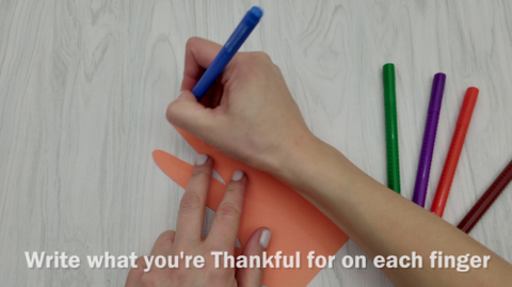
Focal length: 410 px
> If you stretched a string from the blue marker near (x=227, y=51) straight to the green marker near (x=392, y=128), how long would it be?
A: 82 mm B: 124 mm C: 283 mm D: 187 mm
D
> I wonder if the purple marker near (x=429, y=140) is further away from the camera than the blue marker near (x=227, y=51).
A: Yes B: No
A
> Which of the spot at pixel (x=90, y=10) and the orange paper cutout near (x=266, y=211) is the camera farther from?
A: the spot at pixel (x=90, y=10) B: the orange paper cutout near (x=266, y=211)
A
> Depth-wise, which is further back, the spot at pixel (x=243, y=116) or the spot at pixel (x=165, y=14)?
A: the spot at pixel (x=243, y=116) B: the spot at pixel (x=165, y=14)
B
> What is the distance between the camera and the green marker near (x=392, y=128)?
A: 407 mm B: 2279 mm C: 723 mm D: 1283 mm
A
